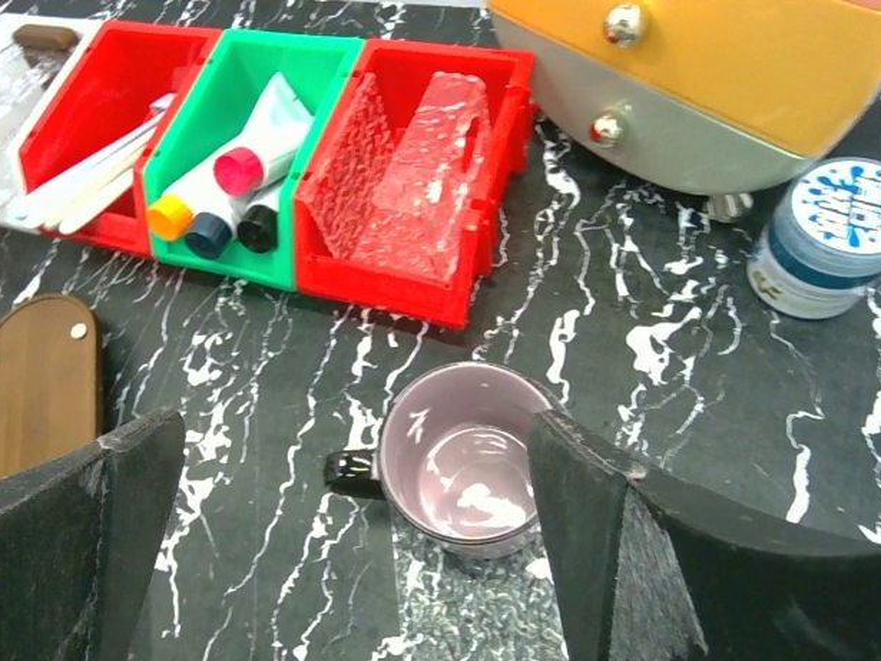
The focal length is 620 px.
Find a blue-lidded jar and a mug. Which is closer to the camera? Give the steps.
Blue-lidded jar: pixel (850, 221), depth: about 31.8 cm
Mug: pixel (444, 469), depth: about 37.7 cm
Comparison: 31.8 < 37.7
Closer to the camera: blue-lidded jar
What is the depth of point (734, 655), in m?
0.06
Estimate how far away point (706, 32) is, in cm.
29.7
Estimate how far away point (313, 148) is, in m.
0.41
